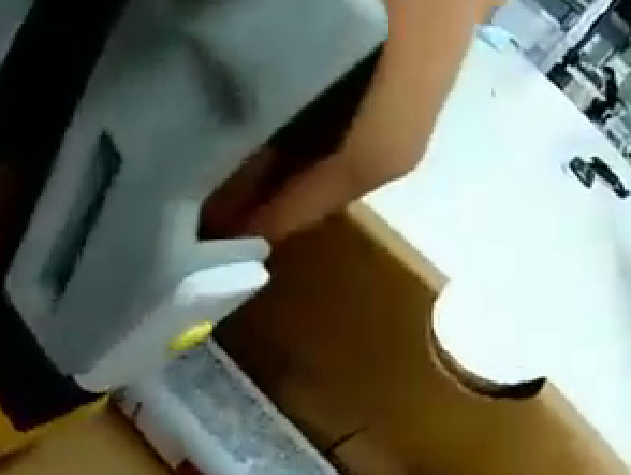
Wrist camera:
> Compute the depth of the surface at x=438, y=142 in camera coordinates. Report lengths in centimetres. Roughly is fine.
37 centimetres
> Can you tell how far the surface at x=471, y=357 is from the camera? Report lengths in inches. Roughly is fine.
8 inches
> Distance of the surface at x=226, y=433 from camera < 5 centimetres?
No
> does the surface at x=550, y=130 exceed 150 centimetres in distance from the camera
No
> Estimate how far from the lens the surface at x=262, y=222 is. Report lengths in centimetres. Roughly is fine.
7 centimetres
